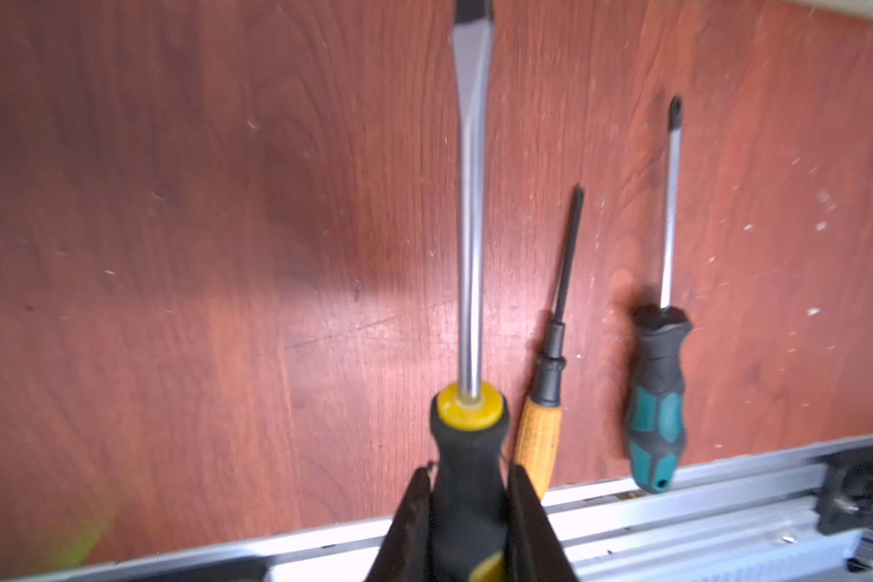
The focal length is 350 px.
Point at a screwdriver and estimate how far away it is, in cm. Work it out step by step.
Location: (654, 420)
Edges: (652, 492), (671, 100)
Size in pixels = sqrt((671 - 652)**2 + (492 - 100)**2) = 392 px
True size ~ 20.8 cm
Depth = focal length * true size / size in pixels = 350 * 20.8 / 392 = 18.6 cm
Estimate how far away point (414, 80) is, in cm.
15.2
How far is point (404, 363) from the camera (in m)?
0.185
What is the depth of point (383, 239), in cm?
16.6
